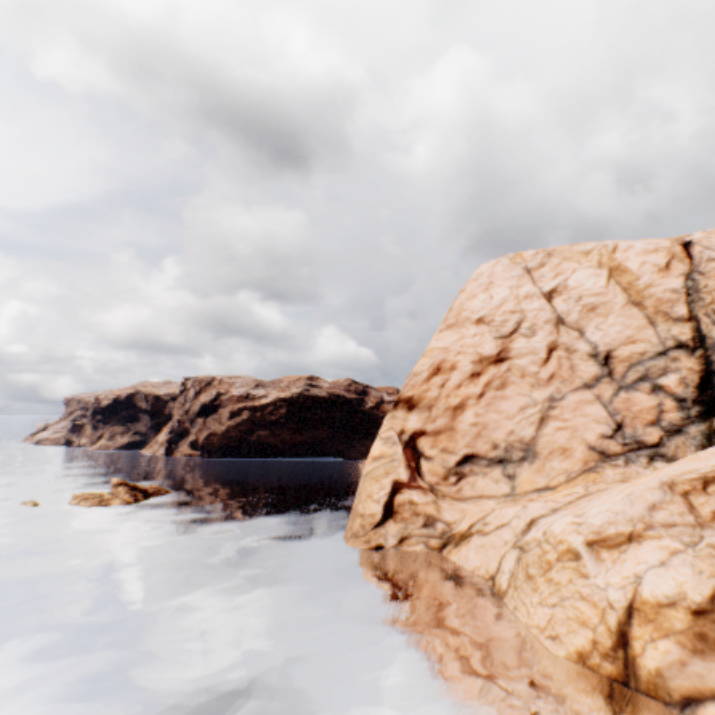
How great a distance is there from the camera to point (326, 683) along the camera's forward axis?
19152mm

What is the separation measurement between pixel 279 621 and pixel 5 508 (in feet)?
128

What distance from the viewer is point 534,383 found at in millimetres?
45837

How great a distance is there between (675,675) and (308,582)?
18915 mm

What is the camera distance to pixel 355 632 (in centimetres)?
2329

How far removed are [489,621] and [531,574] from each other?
10.2 ft

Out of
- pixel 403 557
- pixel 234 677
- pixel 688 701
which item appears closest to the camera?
pixel 688 701

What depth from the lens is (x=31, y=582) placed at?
101 feet

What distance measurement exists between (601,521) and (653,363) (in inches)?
911

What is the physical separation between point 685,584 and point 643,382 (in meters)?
26.0

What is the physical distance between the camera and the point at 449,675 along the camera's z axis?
19347 mm

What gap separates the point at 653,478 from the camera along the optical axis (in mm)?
24557

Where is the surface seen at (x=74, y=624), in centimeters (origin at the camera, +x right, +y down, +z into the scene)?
(-1251, 1198, 2491)

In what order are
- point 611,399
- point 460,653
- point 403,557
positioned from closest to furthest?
point 460,653 → point 403,557 → point 611,399

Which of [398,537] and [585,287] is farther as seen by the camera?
[585,287]

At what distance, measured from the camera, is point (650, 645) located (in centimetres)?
1801

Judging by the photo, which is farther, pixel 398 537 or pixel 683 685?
pixel 398 537

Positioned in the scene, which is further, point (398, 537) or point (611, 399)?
point (611, 399)

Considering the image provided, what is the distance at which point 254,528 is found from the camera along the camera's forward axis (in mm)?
43183

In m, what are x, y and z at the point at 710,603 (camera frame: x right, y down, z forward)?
(12.72, 8.83, 17.34)

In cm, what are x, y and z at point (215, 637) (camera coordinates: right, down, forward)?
(-595, 1207, 2327)

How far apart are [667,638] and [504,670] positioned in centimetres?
611

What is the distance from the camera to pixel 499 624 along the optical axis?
23653 mm
